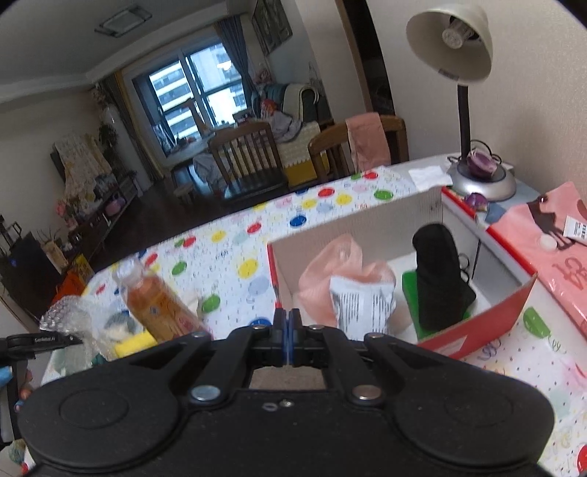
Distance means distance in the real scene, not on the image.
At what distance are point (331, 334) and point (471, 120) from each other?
2.644 feet

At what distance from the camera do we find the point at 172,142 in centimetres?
421.7

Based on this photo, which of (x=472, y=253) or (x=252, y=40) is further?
(x=252, y=40)

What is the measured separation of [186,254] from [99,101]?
4643 mm

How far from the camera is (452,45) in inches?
10.43

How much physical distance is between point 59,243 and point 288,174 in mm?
2531

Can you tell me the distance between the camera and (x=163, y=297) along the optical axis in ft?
1.016

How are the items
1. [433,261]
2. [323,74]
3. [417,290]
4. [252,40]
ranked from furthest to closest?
[252,40] → [323,74] → [417,290] → [433,261]

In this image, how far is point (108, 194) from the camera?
3.168 meters

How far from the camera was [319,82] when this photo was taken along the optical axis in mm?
1774

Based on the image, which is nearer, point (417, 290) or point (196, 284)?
point (417, 290)

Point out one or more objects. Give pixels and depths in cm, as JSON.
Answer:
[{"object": "open red box", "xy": [477, 327], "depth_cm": 20.4}, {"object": "printed white packet", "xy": [361, 308], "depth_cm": 27.1}, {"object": "pink bag", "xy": [327, 290], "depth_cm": 31.1}]

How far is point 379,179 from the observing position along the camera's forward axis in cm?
62.0

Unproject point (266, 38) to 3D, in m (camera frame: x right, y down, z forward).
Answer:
(-0.295, -2.678, 2.694)

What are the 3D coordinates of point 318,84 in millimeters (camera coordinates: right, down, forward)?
(223, -1264, 1818)

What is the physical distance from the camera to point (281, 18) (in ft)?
5.846

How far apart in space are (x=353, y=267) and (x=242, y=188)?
58.12 inches

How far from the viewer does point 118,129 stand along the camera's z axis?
3.560 meters
